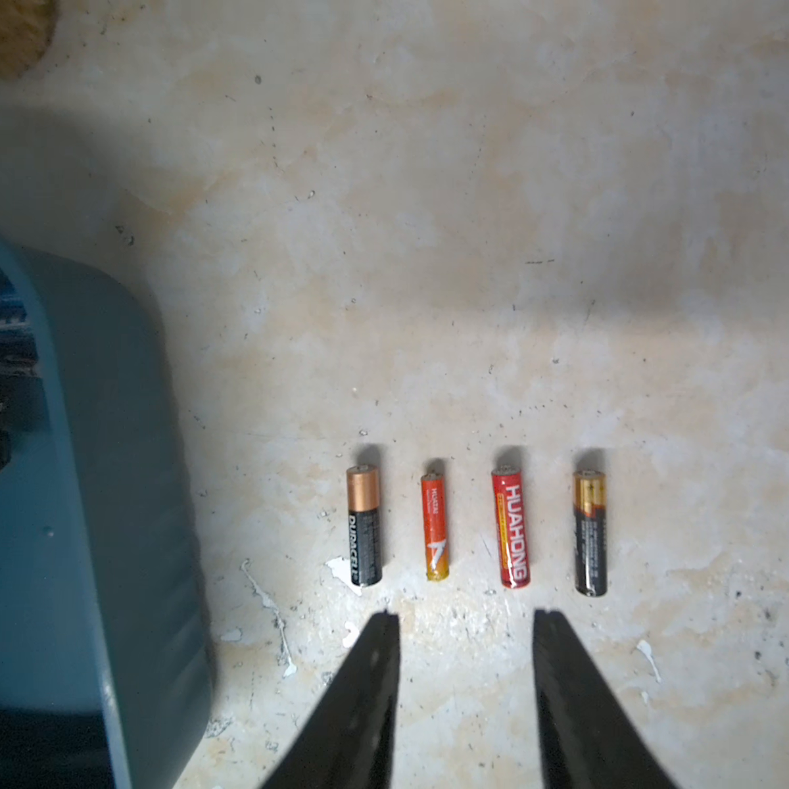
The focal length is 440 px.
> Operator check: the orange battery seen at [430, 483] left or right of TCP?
left
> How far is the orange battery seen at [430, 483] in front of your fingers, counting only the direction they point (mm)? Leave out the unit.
94
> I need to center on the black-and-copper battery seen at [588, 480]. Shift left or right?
right
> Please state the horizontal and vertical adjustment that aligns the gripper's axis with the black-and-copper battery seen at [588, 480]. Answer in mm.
56 right, 29 down
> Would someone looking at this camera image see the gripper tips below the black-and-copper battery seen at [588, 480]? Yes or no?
Yes
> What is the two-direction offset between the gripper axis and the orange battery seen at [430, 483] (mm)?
11 left, 33 down
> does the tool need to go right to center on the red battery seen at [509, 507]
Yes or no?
Yes
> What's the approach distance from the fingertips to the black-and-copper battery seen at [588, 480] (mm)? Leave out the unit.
90
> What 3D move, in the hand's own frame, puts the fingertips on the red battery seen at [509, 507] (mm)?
23 right, 39 down, 86 forward
